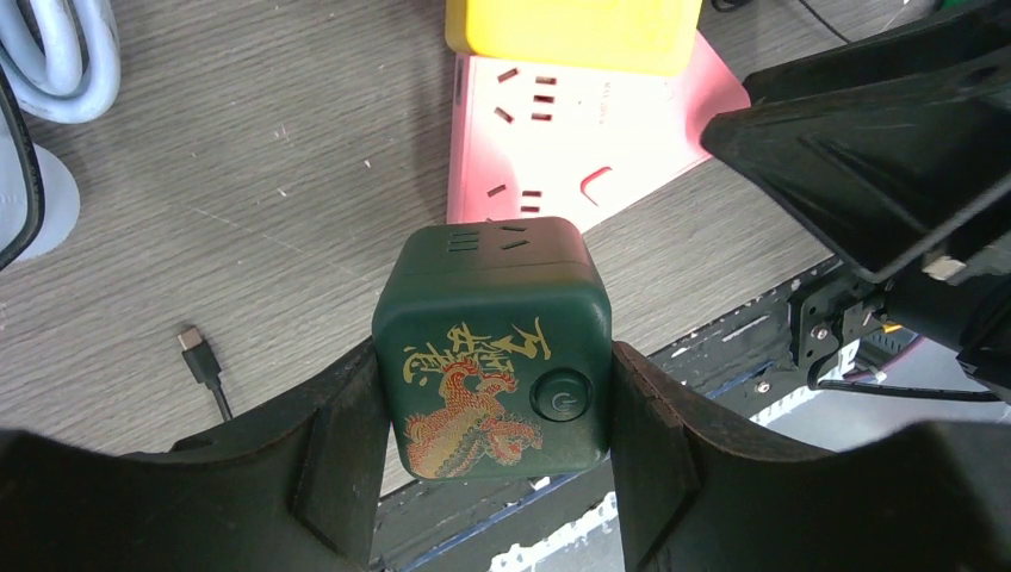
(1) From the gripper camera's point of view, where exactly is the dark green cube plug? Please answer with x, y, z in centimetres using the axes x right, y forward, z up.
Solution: -0.3, 11.6, -0.5
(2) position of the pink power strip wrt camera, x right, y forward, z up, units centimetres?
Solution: 2.6, 19.3, 5.7
